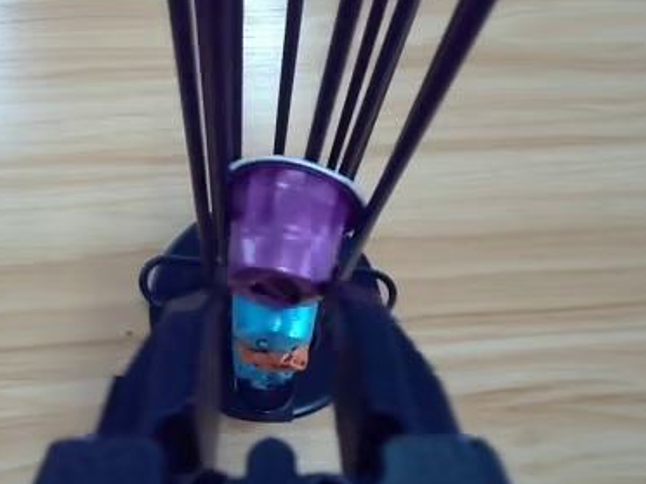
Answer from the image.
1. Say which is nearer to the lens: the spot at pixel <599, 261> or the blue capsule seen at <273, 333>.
The blue capsule seen at <273, 333>, it seems.
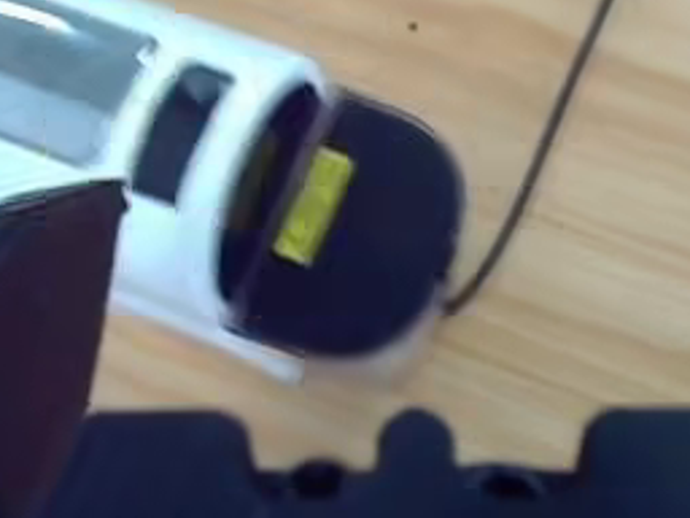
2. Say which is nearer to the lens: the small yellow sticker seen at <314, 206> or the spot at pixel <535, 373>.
The small yellow sticker seen at <314, 206>, it seems.
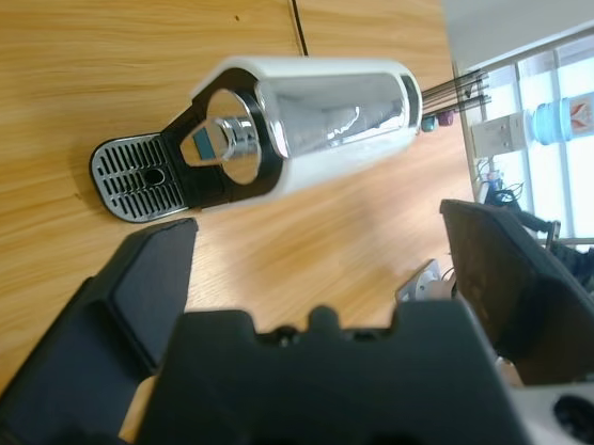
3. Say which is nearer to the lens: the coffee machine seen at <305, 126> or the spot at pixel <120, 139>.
The coffee machine seen at <305, 126>, it seems.
